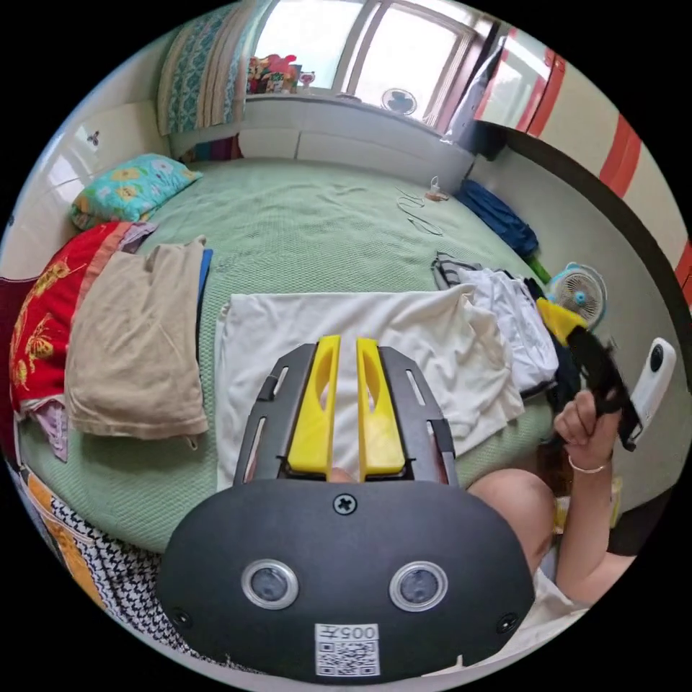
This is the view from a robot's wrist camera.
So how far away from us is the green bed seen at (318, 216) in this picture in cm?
60.4 centimeters
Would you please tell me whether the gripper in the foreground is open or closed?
The gripper is slightly open, with a narrow gap between its jaws.
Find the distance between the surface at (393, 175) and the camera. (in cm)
130.2 centimeters
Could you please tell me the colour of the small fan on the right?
Light blue and white
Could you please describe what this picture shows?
A gripper with yellow jaws is held over a bed where clothes and fabric are laid out, with a patterned pillow, a small fan and a bright window around it, and a person's hand holding another device on the right.
